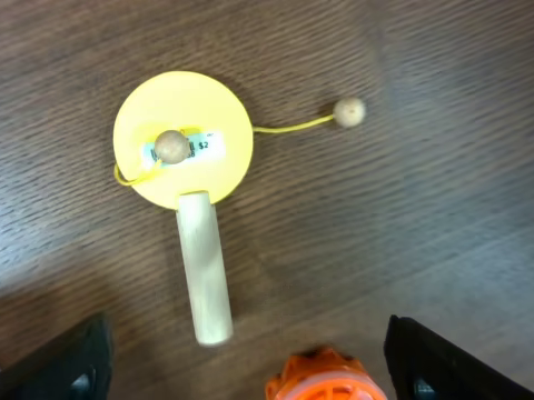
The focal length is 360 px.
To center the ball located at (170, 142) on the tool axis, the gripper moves 30 millimeters left and 37 millimeters up.
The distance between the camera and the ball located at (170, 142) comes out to 124 millimeters.
